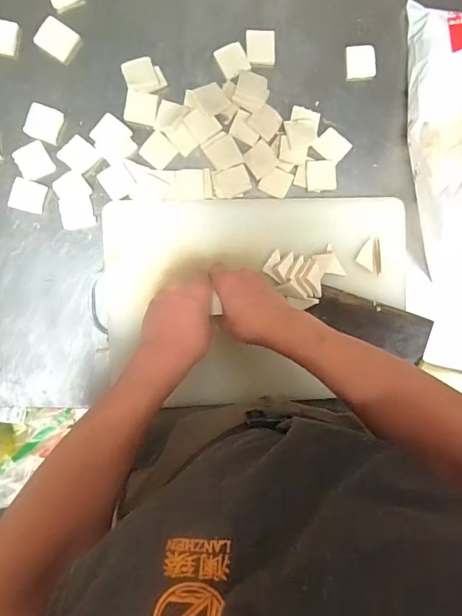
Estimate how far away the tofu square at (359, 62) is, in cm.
62.9
